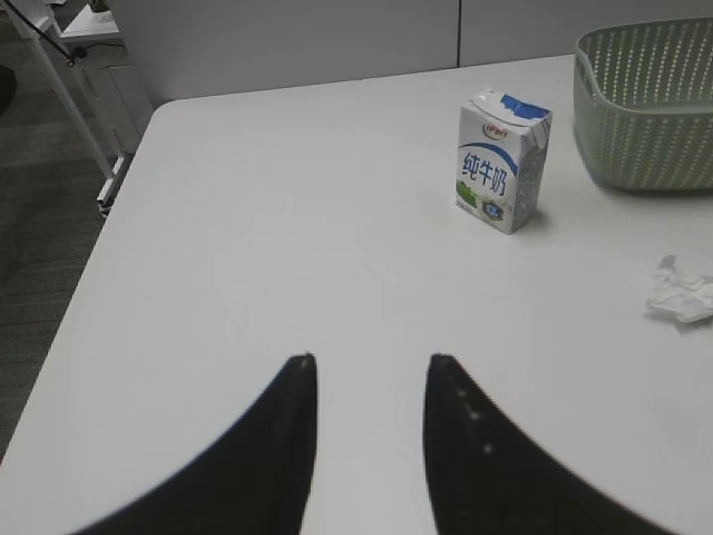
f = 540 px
[request] What distance is the white-and-blue milk carton at (501, 162) from the camera at? (in millimetres)
[reply] 424 millimeters
[request] How long does the white-and-blue milk carton at (501, 162) measure from end to end? (in millimetres)
[reply] 110 millimeters
[request] The white-and-blue milk carton at (501, 162) — how wide is it in reality? (in millimetres)
[reply] 69 millimeters
